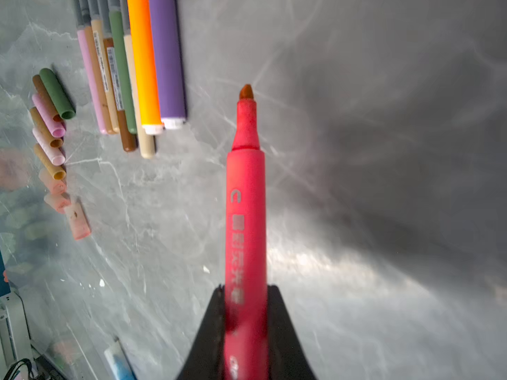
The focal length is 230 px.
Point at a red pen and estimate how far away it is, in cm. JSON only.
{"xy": [245, 347], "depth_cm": 6.6}
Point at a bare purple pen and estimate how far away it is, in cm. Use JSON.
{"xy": [168, 106], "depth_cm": 14.6}
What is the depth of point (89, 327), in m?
0.312
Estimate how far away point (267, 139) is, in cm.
12.8
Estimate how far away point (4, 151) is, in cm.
39.6
